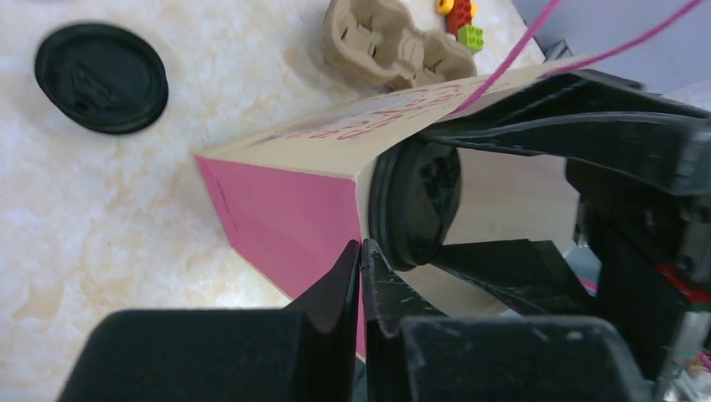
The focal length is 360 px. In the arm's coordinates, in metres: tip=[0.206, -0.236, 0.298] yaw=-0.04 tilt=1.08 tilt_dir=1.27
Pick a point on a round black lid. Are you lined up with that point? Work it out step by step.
Round black lid: pixel (101, 77)
Spot straight below the gripper: (324, 249)
Gap right in the picture ≈ -0.141 m
Gap up in the picture ≈ 0.150 m
Picture right, in the arm's axes = (cos(yaw), sin(yaw)) = (cos(-0.04), sin(-0.04)) = (0.999, -0.040)
Picture up, in the arm's axes = (-sin(yaw), cos(yaw)) = (0.040, 0.999)
Move = gap right × picture right + gap up × picture up = -0.141 × (0.999, -0.040) + 0.150 × (0.040, 0.999) = (-0.135, 0.155) m
Goal = tip + move = (0.206, -0.236) + (-0.135, 0.155) = (0.071, -0.081) m
Length of the move = √((-0.135)² + 0.155²) = 0.206 m
Lined up (within 0.02 m)? 0.206 ≥ 0.02, so no
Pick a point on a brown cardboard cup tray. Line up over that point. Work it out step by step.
Brown cardboard cup tray: pixel (394, 46)
Spot straight below the gripper: (324, 249)
Gap right in the picture ≈ 0.144 m
Gap up in the picture ≈ 0.245 m
Picture right, in the arm's axes = (cos(yaw), sin(yaw)) = (cos(-0.04), sin(-0.04)) = (0.999, -0.040)
Picture up, in the arm's axes = (-sin(yaw), cos(yaw)) = (0.040, 0.999)
Move = gap right × picture right + gap up × picture up = 0.144 × (0.999, -0.040) + 0.245 × (0.040, 0.999) = (0.154, 0.239) m
Goal = tip + move = (0.206, -0.236) + (0.154, 0.239) = (0.360, 0.003) m
Length of the move = √(0.154² + 0.239²) = 0.284 m
Lined up already (within 0.02 m)? 0.284 ≥ 0.02, so no
